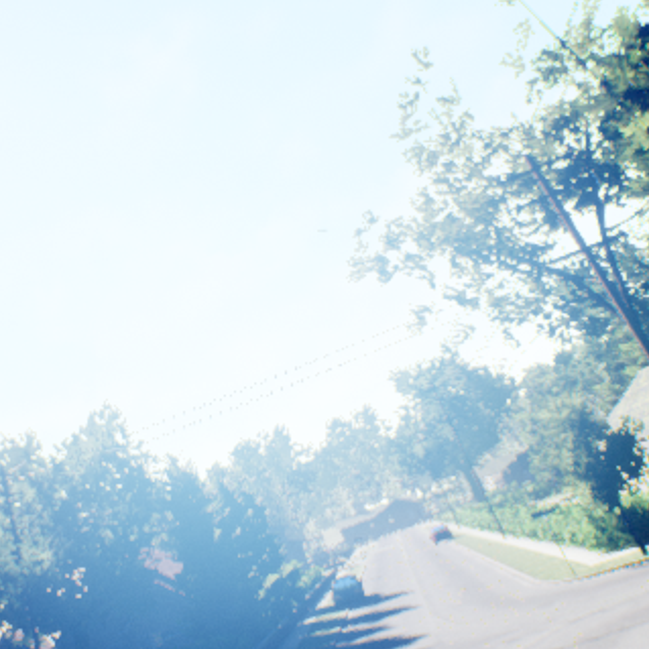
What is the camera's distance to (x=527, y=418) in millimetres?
83965

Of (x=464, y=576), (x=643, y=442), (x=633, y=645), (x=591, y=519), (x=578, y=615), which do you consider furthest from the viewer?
(x=643, y=442)

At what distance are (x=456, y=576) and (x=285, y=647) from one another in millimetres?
11182

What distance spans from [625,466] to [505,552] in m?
17.0

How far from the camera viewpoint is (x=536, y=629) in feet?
69.1

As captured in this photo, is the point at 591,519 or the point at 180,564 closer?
the point at 591,519

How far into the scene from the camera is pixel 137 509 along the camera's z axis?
1442 inches

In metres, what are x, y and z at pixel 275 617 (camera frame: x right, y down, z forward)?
(-3.11, 16.04, 36.57)

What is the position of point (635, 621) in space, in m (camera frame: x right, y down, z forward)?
(7.53, 7.46, 18.58)

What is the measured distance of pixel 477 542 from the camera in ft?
182

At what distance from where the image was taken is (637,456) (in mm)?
28003

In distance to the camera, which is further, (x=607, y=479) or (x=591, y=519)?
(x=591, y=519)

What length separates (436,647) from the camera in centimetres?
2290

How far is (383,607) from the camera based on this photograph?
36870mm

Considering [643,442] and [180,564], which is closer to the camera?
[180,564]

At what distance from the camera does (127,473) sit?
3588cm

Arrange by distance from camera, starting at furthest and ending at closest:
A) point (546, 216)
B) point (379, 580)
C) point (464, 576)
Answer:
point (379, 580), point (464, 576), point (546, 216)

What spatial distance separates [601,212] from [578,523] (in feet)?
47.3

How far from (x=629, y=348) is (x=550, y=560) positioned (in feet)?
192

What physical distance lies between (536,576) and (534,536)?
42.8 ft

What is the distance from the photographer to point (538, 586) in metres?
27.8

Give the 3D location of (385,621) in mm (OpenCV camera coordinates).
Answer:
(2381, 13725, 31867)

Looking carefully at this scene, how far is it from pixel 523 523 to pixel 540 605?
826 inches
